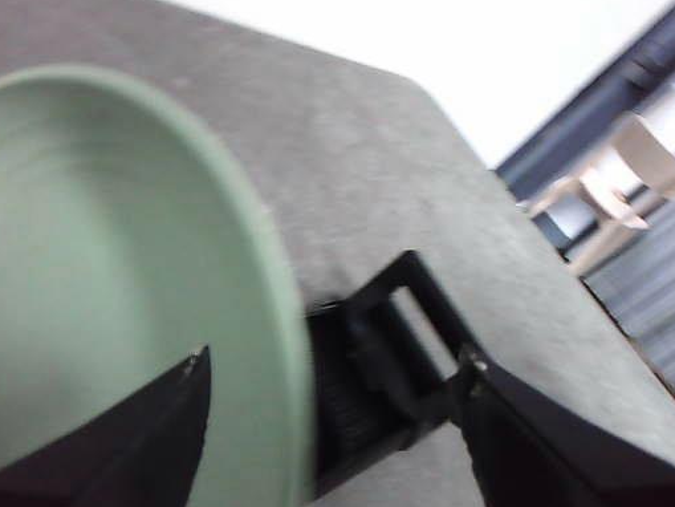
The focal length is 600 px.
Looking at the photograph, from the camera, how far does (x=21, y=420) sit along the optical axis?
0.677 feet

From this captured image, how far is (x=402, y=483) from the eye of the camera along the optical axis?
40.5 centimetres

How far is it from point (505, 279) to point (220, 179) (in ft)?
2.020

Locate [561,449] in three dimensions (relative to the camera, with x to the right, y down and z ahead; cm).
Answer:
(3.2, 2.8, 8.7)

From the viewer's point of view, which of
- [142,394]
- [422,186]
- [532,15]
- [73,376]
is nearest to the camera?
[142,394]

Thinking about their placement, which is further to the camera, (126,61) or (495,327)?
(495,327)

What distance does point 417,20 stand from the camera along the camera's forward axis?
0.880 m

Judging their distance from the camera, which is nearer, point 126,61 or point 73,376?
point 73,376

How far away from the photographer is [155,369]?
0.191 metres

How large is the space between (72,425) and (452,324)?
27.7 cm

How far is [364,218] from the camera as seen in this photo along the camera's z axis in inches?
24.10

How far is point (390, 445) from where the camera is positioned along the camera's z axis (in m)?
0.407

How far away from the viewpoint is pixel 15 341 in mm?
211

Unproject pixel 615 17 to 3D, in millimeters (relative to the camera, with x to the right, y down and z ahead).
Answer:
(559, -474, 1213)

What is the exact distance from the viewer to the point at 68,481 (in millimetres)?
80

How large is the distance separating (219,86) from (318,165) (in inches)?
4.92

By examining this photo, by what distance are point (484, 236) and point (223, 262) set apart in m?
0.651

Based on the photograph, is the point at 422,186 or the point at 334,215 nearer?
the point at 334,215

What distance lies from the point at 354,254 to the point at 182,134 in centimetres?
38.5

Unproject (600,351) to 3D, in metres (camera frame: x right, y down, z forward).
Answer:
(0.337, 0.125, 0.779)

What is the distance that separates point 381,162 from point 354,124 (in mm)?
63

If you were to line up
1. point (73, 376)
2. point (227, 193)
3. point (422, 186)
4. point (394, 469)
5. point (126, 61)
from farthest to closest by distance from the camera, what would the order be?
point (422, 186) → point (126, 61) → point (394, 469) → point (73, 376) → point (227, 193)

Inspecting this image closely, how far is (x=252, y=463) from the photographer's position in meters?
0.152
